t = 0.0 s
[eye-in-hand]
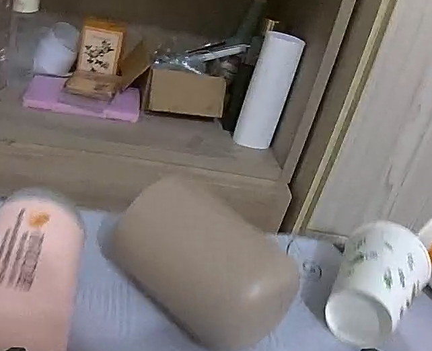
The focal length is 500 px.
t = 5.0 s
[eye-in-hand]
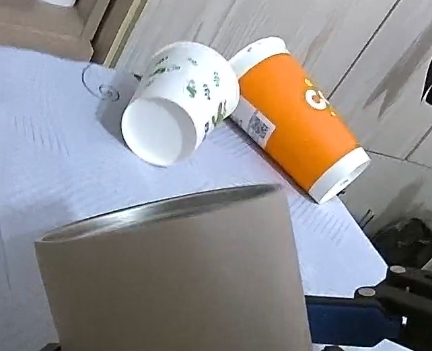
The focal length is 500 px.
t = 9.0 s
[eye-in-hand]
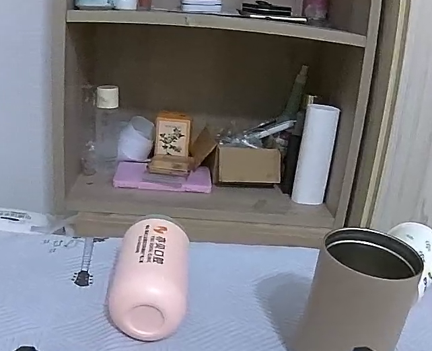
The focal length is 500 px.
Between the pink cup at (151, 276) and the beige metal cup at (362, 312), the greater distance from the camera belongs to the pink cup.
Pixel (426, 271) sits 0.437 meters from the camera.
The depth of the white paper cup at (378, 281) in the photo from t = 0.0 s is 0.325 meters.
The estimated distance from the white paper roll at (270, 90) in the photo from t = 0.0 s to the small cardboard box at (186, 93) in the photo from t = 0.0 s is 0.126 meters.
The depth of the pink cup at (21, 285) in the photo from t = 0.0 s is 0.231 meters.
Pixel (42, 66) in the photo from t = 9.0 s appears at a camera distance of 1.060 meters.
